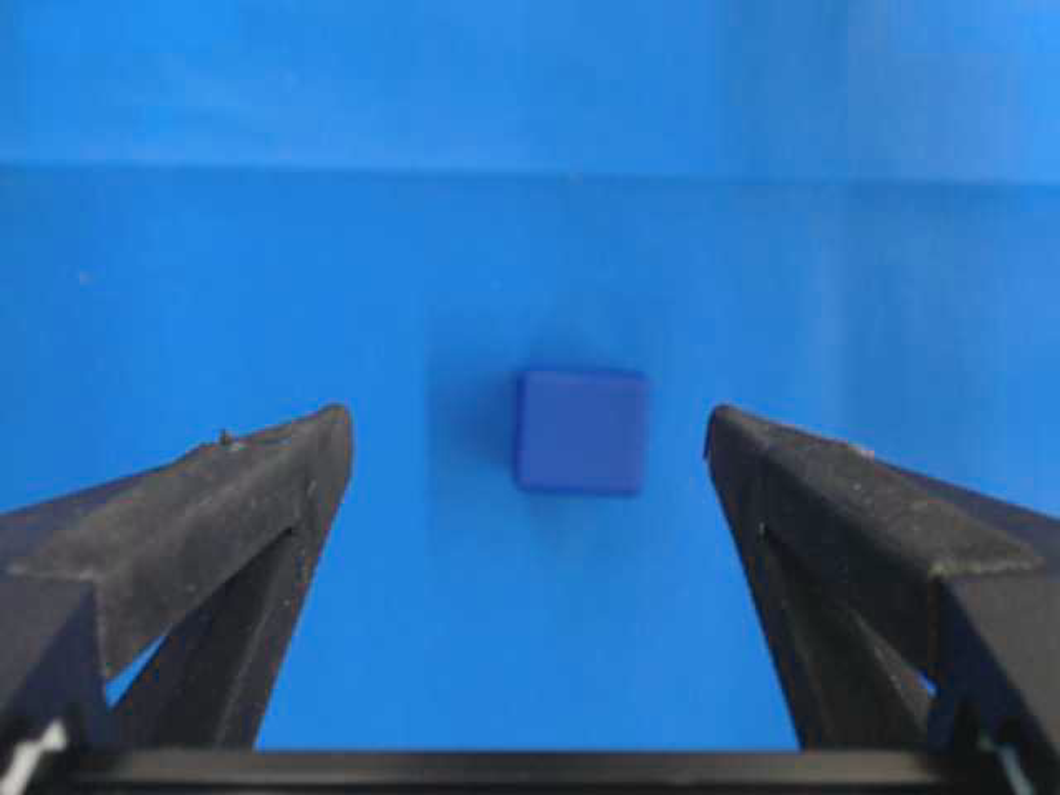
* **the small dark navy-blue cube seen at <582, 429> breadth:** 4.1 cm
